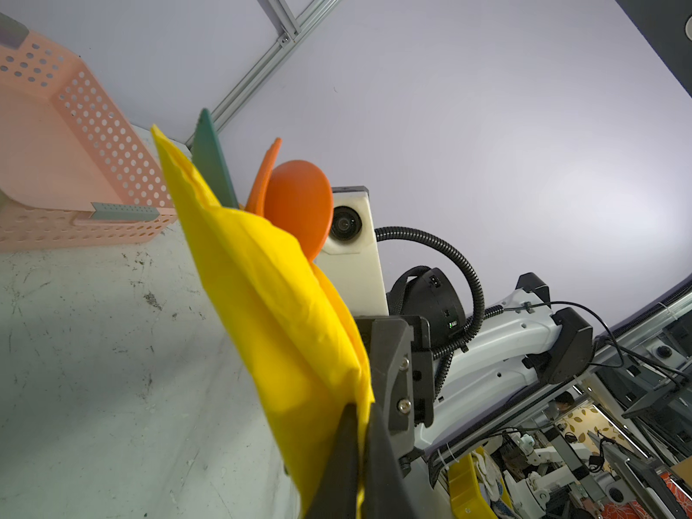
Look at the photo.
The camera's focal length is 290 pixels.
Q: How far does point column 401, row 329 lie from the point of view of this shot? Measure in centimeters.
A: About 15.8 cm.
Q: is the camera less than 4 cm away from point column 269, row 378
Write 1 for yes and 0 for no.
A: 0
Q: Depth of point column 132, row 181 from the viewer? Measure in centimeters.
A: 46.4 cm or so.
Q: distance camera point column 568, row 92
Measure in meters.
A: Roughly 0.615 m.
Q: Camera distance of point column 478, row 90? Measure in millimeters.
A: That's 658 mm.
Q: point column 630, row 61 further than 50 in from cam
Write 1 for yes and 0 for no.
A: 0
